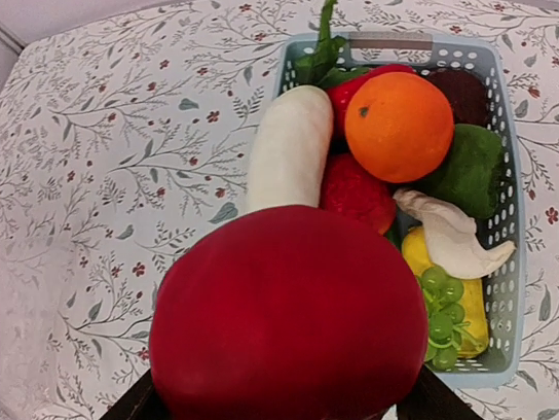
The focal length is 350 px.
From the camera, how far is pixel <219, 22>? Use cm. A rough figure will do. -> Its depth is about 46 centimeters.
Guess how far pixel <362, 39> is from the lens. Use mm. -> About 296 millimeters.
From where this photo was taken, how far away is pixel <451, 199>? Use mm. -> About 232 millimeters.
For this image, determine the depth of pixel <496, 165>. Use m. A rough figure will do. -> About 0.22 meters from the camera.
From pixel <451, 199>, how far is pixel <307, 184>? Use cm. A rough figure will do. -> The distance is about 11 centimeters.
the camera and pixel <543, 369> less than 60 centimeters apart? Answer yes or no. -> yes
